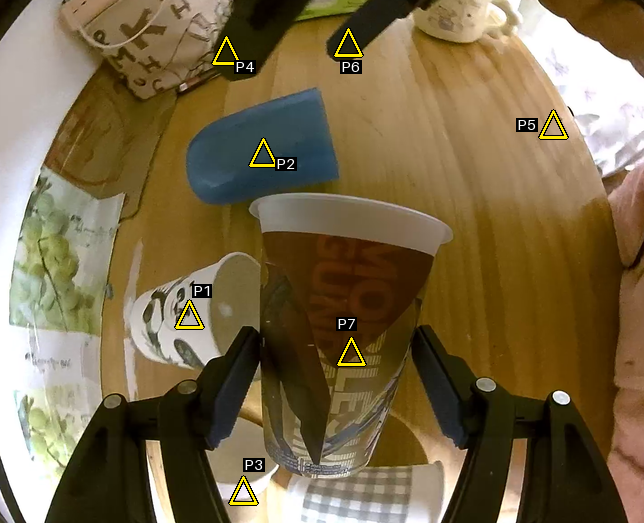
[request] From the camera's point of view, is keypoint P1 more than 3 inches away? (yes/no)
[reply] yes
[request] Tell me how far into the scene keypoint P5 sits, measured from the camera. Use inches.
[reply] 7.0 inches
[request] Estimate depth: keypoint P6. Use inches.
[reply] 4.4 inches
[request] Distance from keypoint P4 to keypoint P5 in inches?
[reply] 11.5 inches
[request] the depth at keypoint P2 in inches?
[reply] 6.2 inches
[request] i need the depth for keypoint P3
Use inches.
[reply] 4.1 inches
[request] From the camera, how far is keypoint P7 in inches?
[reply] 3.5 inches
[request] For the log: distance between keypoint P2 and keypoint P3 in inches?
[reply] 7.7 inches
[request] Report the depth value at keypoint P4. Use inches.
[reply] 2.4 inches
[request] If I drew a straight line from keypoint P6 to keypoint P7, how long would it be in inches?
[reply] 5.8 inches
